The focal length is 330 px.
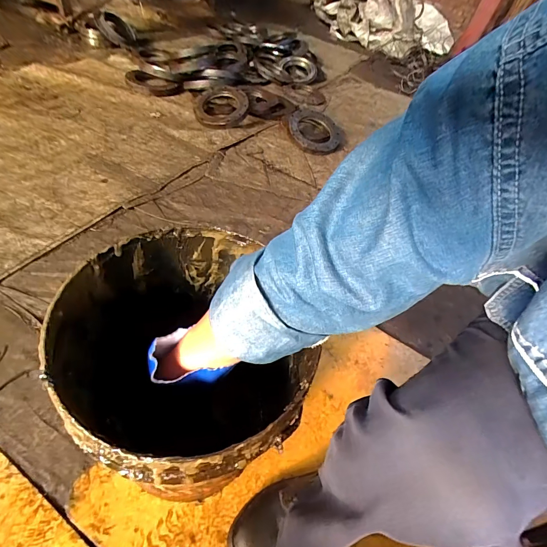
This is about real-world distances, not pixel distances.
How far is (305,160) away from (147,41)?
985 mm

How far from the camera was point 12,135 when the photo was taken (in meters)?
1.131

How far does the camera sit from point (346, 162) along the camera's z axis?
236 millimetres

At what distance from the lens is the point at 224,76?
122.6cm

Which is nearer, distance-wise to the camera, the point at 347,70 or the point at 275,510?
the point at 275,510

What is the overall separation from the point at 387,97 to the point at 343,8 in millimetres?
727

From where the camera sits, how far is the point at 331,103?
147.4 cm

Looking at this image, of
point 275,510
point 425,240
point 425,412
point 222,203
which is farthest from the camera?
point 222,203

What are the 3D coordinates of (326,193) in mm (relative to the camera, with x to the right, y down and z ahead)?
(37, -56, 231)

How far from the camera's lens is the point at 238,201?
1.023 meters

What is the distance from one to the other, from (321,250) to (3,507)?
2.131ft

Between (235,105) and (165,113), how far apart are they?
0.838 feet

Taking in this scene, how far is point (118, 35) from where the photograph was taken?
148.3cm

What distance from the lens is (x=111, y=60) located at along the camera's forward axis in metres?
1.420

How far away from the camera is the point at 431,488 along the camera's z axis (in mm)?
200

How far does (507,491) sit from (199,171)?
1.054 m

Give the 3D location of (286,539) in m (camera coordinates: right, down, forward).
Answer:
(0.015, 0.318, 0.395)

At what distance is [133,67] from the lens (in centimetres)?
133.4

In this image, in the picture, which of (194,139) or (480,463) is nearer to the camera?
(480,463)

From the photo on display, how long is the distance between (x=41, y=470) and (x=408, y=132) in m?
0.710

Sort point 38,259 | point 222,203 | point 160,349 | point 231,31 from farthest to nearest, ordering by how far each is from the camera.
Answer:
point 231,31 > point 222,203 > point 38,259 > point 160,349

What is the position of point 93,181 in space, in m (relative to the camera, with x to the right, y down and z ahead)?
(-0.546, -0.278, 1.002)

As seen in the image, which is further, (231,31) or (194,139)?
(231,31)
